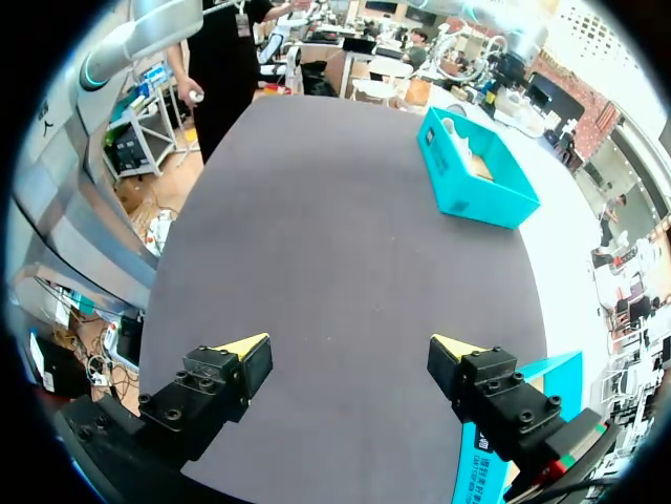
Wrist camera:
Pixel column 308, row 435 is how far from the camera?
Looks like 268 mm.
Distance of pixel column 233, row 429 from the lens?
Approximately 244 mm.
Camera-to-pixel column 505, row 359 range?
Pixel column 505, row 359 sits about 65 mm away.
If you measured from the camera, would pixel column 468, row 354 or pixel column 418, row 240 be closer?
I'd say pixel column 468, row 354.
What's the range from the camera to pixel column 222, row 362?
Maybe 66 mm.
